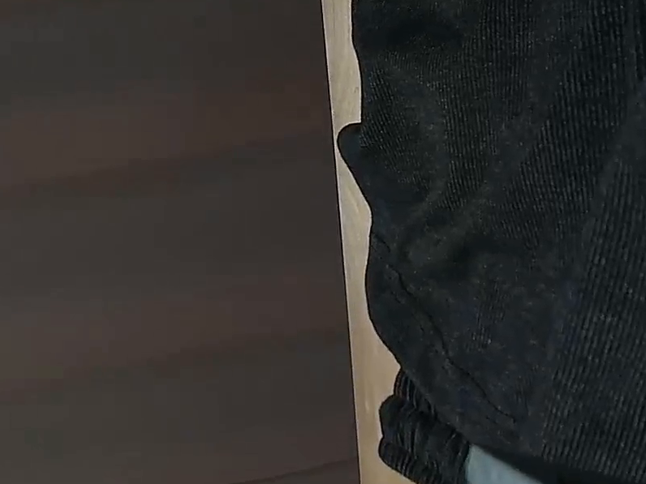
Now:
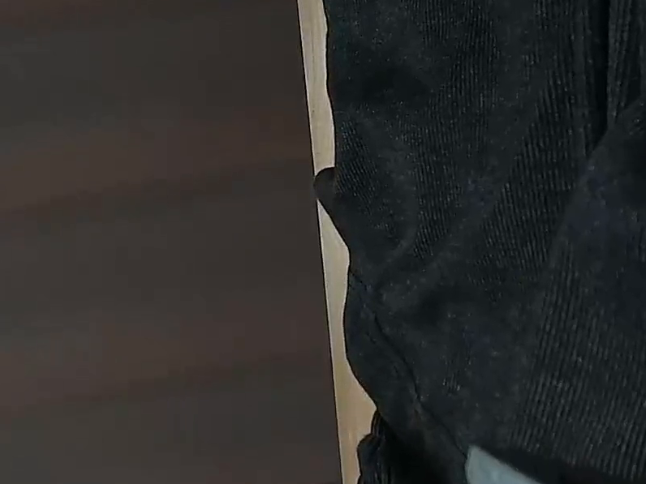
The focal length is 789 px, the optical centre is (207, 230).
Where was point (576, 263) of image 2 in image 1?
[630, 186]
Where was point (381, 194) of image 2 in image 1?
[408, 146]
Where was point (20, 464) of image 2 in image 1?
[29, 441]
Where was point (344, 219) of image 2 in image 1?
[368, 175]
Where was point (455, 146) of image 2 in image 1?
[489, 90]
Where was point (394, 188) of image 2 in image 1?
[422, 139]
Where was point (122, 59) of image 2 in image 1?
[133, 33]
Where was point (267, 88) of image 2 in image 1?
[279, 63]
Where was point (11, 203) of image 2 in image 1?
[21, 177]
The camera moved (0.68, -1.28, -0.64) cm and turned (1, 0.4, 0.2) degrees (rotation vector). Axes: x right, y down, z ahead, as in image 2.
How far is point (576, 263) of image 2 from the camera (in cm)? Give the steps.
In image 1: (630, 186)
Lens distortion: too large to triangulate
Depth by eye ≈ 15.4 cm
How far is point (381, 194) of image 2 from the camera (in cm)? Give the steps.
In image 1: (408, 146)
Lens distortion: small
Corrected for the turn = (408, 146) rotated by (-1, -0.4, -0.2) degrees = (402, 159)
Disparity in y = 159 - 194 = -35 px
Pixels from centre = 159 - 230 = -71 px
Depth = (focal length * move down - pixels from centre * move ahead) / disparity = (789 * (-1.28) - (-71) * (-0.64)) / (-35) = (-1009.92 - 45.44) / (-35) = -1055.36 / (-35) = 30.2 cm
